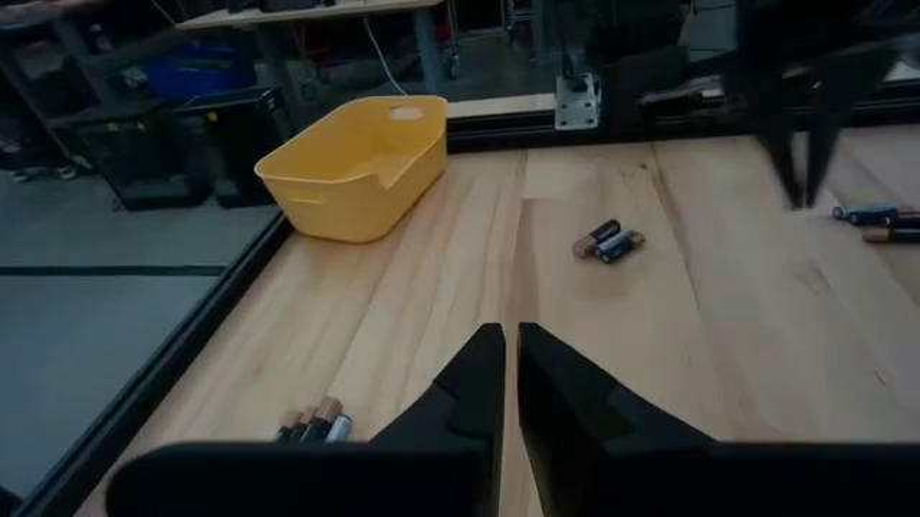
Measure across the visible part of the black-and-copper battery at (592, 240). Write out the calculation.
Actual span ≈ 4.6 cm
Endpoints: (574, 253), (618, 224)
Span in pixels = √((618 - 574)² + (253 - 224)²) = 53 px
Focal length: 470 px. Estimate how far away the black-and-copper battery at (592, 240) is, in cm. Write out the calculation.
Distance from the camera = focal length × actual span / span in pixels = 470 × 4.6 / 53 = 40.8 cm
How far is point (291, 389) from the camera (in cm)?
33.3
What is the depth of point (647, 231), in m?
0.410
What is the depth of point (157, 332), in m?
1.687
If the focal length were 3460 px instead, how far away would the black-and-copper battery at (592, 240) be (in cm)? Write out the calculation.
Distance from the camera = focal length × actual span / span in pixels = 3460 × 4.6 / 53 = 300.3 cm
